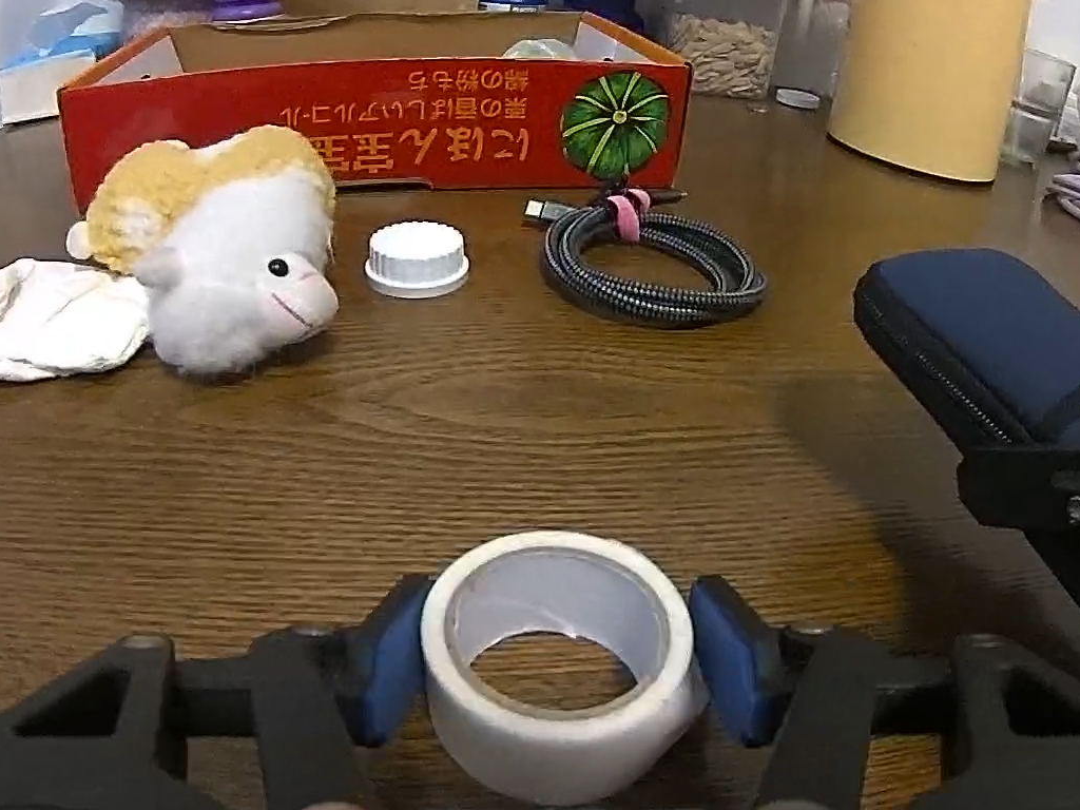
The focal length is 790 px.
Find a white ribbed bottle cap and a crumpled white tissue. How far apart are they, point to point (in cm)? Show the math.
White ribbed bottle cap: pixel (416, 262), depth ≈ 28.7 cm
Crumpled white tissue: pixel (45, 333), depth ≈ 23.6 cm
Offset in the image plane ≈ 13.3 cm
Depth offset = 28.7 − 23.6 = 5.1 cm
Straight-line distance = √(offset in the image plane² + depth offset²) = √(13.3² + 5.1²) = 14.2 cm
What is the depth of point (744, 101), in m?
0.651
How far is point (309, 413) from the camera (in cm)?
22.8
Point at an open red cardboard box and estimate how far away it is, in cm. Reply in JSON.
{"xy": [381, 124], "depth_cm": 36.2}
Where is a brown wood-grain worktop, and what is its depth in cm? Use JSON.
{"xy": [254, 476], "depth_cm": 20.4}
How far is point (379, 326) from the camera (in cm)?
27.4
